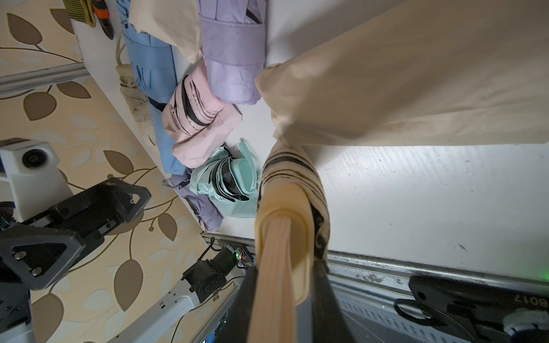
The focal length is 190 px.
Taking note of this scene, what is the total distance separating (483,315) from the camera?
169 mm

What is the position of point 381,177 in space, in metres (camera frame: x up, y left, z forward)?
(-0.009, -0.097, 0.181)

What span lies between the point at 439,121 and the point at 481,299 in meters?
0.159

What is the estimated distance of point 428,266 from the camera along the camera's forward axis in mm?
198

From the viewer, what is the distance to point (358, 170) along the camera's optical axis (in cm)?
19.1

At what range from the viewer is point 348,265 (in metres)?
0.279

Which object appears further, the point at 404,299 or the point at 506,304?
the point at 404,299

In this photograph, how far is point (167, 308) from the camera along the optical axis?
1.537 ft

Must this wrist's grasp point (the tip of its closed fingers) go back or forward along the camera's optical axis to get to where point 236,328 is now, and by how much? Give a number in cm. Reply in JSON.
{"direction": "back", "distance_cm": 3.3}

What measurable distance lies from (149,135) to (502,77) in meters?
0.528

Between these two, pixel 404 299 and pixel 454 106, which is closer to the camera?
pixel 454 106

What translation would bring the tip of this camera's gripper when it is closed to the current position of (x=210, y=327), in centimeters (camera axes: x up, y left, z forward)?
(-57.5, 29.0, 71.2)

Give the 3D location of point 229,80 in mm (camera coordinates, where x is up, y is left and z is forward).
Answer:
(78, 47, 182)

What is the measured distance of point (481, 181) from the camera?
0.135 m

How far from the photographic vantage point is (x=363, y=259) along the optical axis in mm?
254

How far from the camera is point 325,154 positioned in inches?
8.12

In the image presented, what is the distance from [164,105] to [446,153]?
39.5 centimetres

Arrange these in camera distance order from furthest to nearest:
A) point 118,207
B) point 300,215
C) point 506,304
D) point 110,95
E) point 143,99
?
1. point 110,95
2. point 143,99
3. point 118,207
4. point 506,304
5. point 300,215

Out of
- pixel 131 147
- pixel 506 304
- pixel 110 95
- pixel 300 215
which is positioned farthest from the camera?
pixel 131 147

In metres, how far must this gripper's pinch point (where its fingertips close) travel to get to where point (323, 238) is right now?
0.029

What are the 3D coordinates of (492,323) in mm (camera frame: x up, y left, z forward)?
(-122, -178, 160)

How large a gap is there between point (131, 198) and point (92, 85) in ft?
2.411

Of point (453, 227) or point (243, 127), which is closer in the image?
point (453, 227)

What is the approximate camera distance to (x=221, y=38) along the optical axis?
6.35 inches

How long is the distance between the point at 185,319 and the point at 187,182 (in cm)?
62.6

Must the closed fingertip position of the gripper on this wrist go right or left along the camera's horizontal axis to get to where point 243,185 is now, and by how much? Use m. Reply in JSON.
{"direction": "left", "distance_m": 0.055}

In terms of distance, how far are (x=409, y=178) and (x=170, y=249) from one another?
2.934ft
